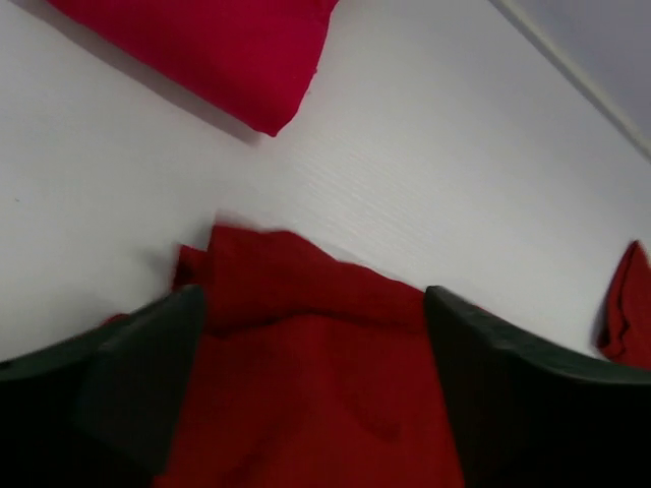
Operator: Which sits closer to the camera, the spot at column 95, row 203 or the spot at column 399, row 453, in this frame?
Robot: spot at column 95, row 203
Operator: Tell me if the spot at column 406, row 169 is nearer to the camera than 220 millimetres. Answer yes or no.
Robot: No.
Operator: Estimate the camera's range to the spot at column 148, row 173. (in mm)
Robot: 213
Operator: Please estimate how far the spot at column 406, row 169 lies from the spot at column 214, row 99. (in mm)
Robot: 142
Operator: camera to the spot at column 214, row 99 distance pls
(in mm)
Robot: 217
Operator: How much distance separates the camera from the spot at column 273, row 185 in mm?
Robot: 243
